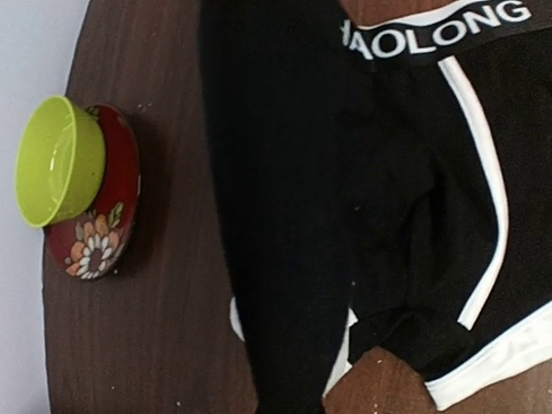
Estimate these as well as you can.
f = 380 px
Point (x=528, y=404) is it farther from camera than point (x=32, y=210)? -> no
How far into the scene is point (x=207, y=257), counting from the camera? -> 26.0 cm
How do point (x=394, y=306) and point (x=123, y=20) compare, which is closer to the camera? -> point (x=394, y=306)
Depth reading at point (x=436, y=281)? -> 18.1 cm
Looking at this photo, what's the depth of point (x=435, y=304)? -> 18.0 cm
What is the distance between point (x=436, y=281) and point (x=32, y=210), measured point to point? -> 32.3 cm
